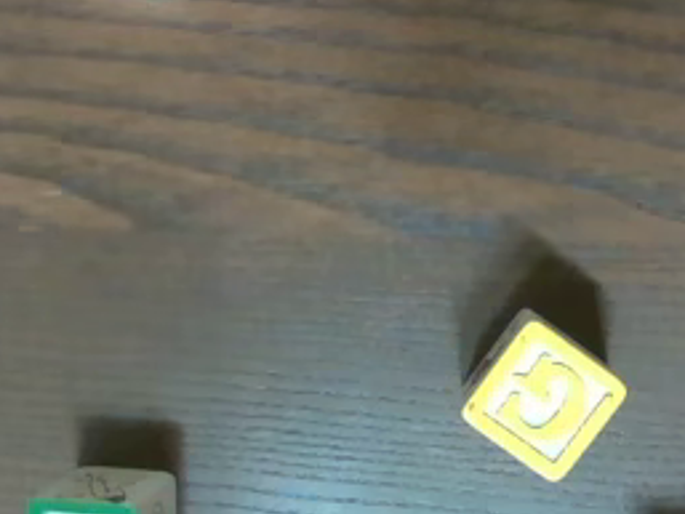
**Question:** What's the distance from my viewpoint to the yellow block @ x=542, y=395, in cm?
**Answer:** Roughly 20.7 centimetres from the viewpoint.

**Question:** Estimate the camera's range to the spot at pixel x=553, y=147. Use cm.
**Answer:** Estimated at 23.4 centimetres.

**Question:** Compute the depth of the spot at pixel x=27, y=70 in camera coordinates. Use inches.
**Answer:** That's 10.0 inches.

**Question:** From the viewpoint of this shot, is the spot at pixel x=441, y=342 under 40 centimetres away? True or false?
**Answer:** True

